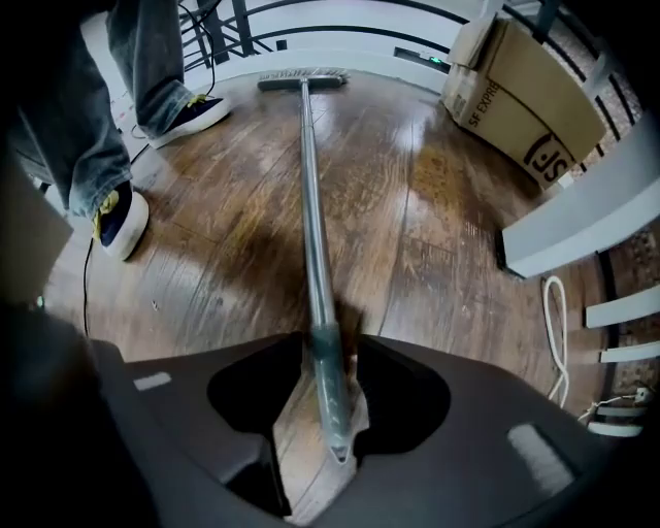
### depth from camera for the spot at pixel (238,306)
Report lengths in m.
0.113

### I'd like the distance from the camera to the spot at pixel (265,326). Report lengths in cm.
10.8

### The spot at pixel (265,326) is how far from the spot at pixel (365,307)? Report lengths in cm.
7.7

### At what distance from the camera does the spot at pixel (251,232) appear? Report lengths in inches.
5.3

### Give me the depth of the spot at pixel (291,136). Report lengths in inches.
7.3

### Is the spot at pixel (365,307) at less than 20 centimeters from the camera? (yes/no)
yes

